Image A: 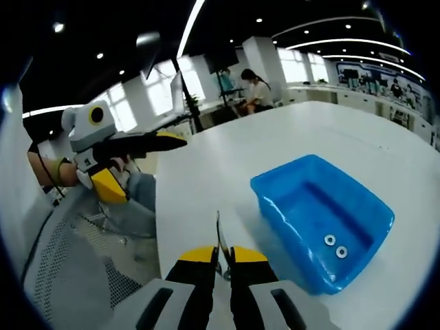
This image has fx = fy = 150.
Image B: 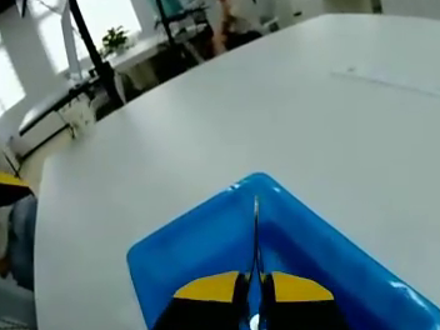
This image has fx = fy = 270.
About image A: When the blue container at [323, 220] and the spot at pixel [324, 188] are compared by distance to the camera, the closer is the blue container at [323, 220].
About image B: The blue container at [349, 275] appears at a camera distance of 13.3cm.
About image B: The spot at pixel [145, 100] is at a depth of 65.4cm.
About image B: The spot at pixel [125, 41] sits 264.6cm from the camera.
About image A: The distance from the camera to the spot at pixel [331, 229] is 14.0cm.
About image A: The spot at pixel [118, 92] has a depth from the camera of 275.6cm.
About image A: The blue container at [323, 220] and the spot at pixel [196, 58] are 461.3cm apart.
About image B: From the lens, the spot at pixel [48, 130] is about 348.1cm away.
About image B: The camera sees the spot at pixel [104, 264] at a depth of 25.1cm.
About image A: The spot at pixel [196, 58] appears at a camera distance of 311.7cm.
